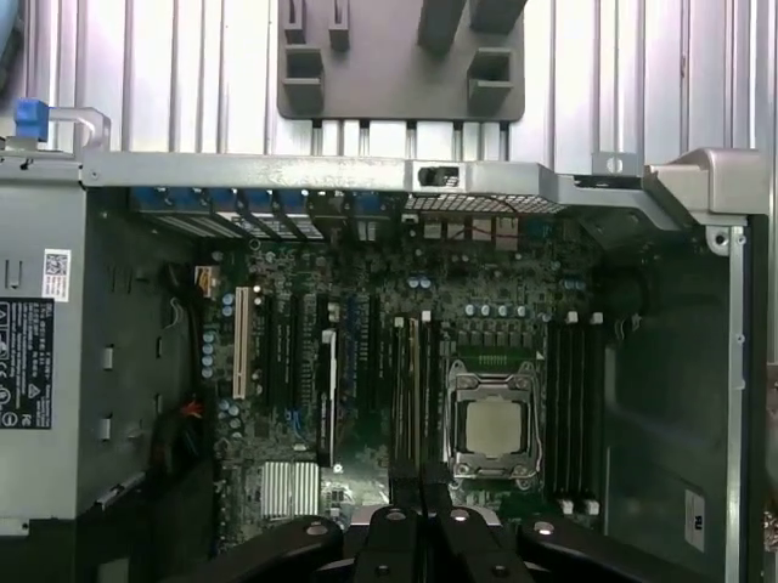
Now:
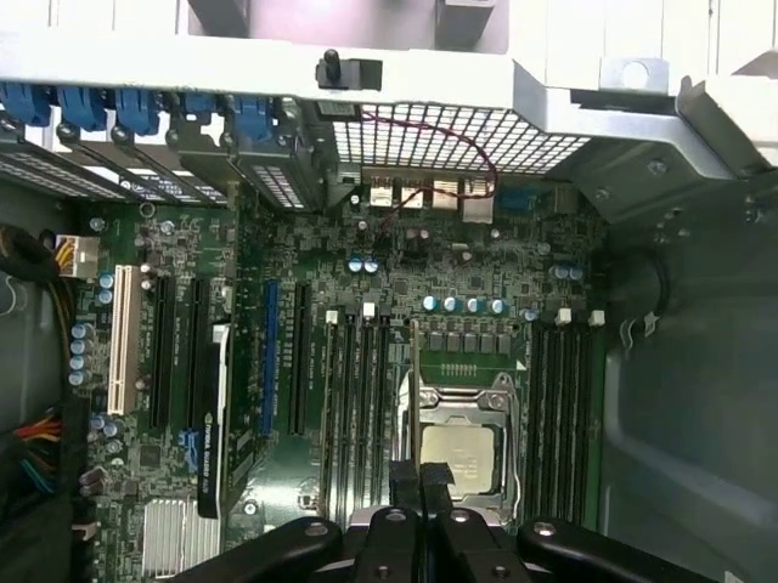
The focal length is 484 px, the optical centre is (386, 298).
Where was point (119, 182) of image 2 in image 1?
[242, 226]
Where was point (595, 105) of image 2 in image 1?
[589, 183]
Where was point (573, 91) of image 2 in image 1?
[575, 176]
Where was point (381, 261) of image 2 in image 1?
[432, 279]
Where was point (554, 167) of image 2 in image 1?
[563, 209]
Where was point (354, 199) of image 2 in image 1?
[411, 233]
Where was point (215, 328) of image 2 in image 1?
[324, 332]
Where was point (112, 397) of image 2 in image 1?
[236, 386]
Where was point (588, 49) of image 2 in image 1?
[586, 108]
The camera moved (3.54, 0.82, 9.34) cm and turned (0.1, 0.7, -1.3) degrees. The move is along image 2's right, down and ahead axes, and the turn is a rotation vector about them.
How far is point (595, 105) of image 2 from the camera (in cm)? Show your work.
Match in image 1: (589, 183)
Lens distortion: small
Without the rotation = (589, 183) rotated by (-0.1, -0.7, 1.3) degrees = (585, 189)
Disparity in y = 189 − 105 = 84 px
Pixels from centre = 189 − 298 = -109 px
Depth = (focal length × move down − pixels from centre × move ahead) ÷ disparity = (484 × 0.82 − (-109) × 9.34) ÷ 84 = (396.88 − (-1018.06)) ÷ 84 = 1414.94 ÷ 84 = 16.8 cm
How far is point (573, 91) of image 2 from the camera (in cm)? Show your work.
Match in image 1: (575, 176)
Lens distortion: small
Without the rotation = (575, 176) rotated by (-0.1, -0.7, 1.3) degrees = (571, 182)
Disparity in y = 182 − 91 = 91 px
Pixels from centre = 182 − 298 = -116 px
Depth = (focal length × move down − pixels from centre × move ahead) ÷ disparity = (484 × 0.82 − (-116) × 9.34) ÷ 91 = (396.88 − (-1083.44)) ÷ 91 = 1480.32 ÷ 91 = 16.3 cm
